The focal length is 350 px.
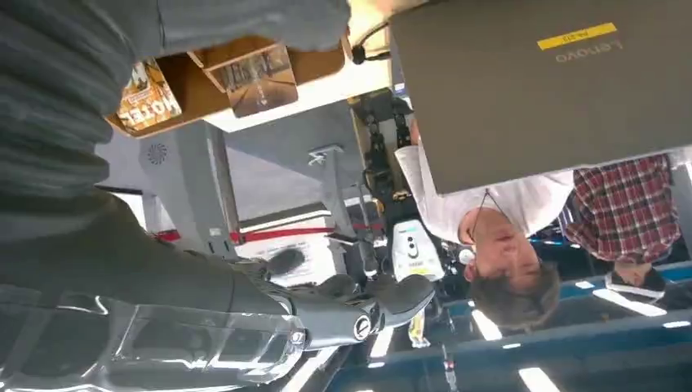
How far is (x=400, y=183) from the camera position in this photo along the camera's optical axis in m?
2.25

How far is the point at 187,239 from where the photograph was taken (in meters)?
1.34

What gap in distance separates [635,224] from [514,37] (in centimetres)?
188.3

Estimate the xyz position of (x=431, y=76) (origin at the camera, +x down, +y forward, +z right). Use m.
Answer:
(-0.130, 0.373, 0.090)

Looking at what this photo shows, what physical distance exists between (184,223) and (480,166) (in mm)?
1275

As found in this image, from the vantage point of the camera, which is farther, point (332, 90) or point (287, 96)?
point (332, 90)

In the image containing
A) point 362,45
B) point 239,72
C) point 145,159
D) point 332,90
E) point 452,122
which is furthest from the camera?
point 145,159

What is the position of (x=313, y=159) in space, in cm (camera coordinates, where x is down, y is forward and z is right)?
(-44.0, 388.5, -36.0)

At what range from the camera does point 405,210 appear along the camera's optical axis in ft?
6.99

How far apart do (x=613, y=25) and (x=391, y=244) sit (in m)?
1.81

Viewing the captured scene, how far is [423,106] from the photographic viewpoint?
1.180 feet

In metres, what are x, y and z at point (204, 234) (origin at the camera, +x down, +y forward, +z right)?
(0.138, 1.354, -0.547)

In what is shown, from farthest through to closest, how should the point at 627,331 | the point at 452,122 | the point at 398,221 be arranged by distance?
the point at 627,331 > the point at 398,221 > the point at 452,122

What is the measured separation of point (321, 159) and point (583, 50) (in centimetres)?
362.7

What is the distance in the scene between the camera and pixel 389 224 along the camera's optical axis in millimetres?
2127

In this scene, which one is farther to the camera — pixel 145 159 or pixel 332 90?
pixel 145 159

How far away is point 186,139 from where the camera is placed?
1446 mm

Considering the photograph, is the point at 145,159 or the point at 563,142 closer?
the point at 563,142

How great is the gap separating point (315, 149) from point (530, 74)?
3.40 m

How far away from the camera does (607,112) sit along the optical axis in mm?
313

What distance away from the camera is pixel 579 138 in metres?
0.31

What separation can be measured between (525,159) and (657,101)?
4.93 inches

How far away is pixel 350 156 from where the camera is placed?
12.966 feet
